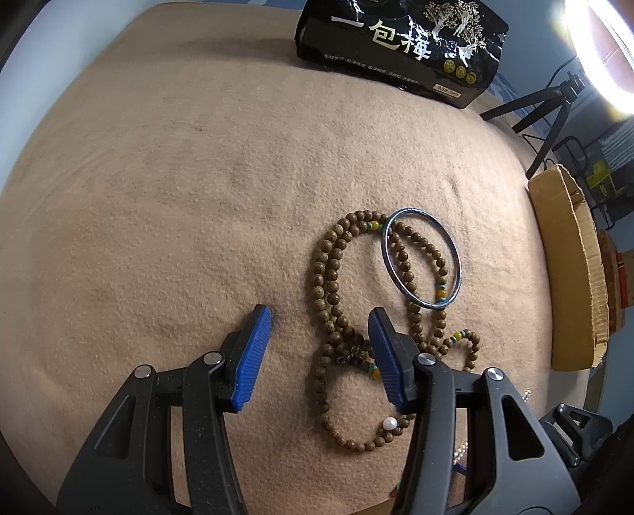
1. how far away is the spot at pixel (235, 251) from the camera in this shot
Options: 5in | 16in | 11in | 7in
5in
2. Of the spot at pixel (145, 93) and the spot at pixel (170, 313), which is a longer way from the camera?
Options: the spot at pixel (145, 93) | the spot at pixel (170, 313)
the spot at pixel (145, 93)
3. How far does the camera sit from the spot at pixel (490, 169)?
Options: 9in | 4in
9in
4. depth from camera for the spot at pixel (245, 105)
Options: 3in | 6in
6in
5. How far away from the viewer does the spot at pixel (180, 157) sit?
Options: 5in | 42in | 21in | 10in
5in
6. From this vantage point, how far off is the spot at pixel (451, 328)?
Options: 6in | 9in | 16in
6in
